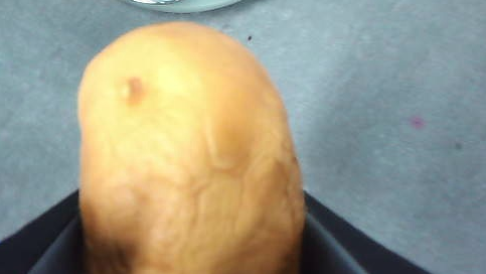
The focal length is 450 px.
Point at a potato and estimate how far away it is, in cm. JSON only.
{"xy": [193, 198], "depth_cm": 8.4}
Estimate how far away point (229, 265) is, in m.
0.086
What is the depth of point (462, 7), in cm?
42.2
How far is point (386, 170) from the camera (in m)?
0.374
